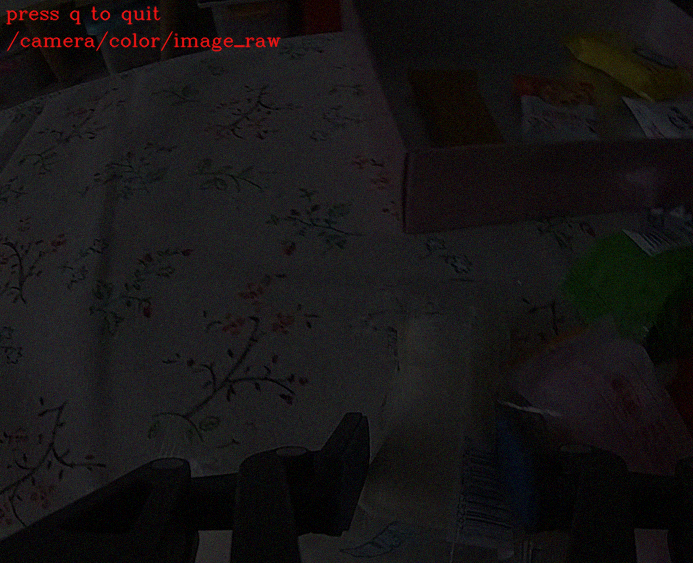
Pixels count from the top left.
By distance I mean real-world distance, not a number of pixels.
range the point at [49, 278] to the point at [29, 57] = 1002 millimeters
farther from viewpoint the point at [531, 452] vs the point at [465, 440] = the point at [465, 440]
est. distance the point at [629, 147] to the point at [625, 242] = 58 millimeters
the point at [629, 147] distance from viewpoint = 222 millimeters
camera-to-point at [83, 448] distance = 189 millimeters
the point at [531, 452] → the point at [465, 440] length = 32 millimeters
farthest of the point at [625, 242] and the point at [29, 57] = the point at [29, 57]
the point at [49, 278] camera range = 244 millimeters
